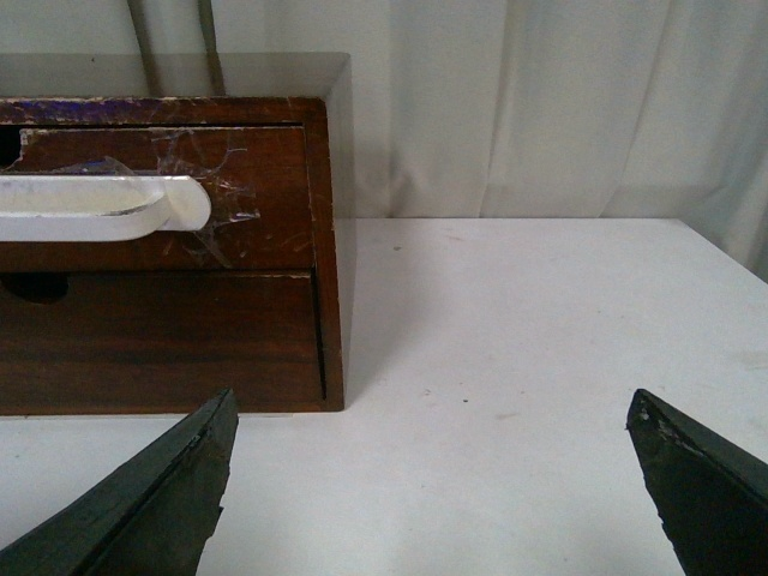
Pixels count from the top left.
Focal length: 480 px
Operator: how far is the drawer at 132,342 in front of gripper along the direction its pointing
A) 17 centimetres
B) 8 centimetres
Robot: A)
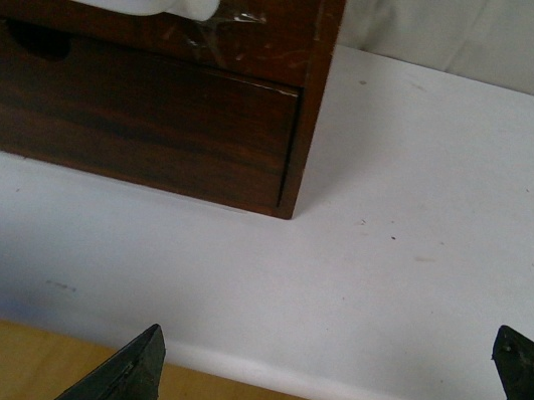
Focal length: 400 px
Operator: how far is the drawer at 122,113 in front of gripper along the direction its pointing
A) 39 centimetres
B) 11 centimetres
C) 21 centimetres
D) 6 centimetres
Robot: C)
